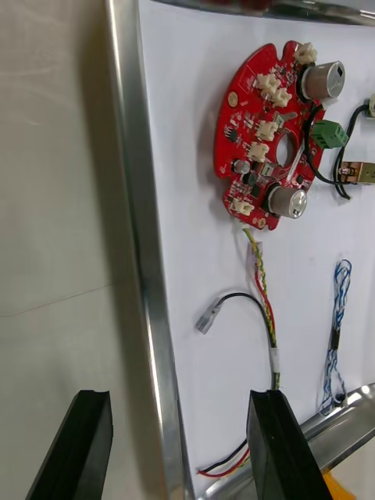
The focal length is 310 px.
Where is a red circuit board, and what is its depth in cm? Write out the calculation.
Pixel: (240, 115)
Endpoints: (259, 49), (266, 226)
Span in pixels = √((266 - 259)² + (226 - 49)²) = 177 px
Physical span ≈ 9.4 cm
Distance from the camera = focal length · physical span / span in pixels = 310 · 9.4 / 177 = 16.5 cm
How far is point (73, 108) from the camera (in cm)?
12.3
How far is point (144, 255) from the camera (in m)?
0.14
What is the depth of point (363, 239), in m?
0.25
